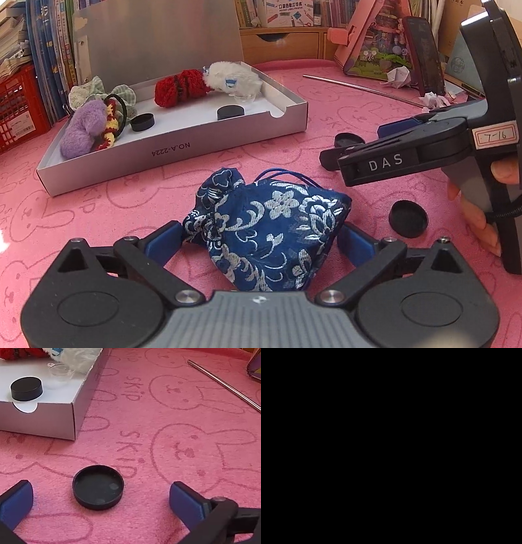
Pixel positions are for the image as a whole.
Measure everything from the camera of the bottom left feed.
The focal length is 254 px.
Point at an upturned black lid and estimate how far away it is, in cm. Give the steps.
Position in the image: (98, 487)
Edges: (72, 482), (122, 492)
Span in pixels = sqrt((122 - 72)^2 + (492 - 482)^2) = 51 px
Physical span ≈ 3.3 cm
Depth = focal length * physical span / span in pixels = 254 * 3.3 / 51 = 16.4 cm
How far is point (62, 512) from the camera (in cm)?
14.8
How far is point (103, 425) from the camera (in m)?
0.22
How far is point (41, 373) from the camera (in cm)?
29.6
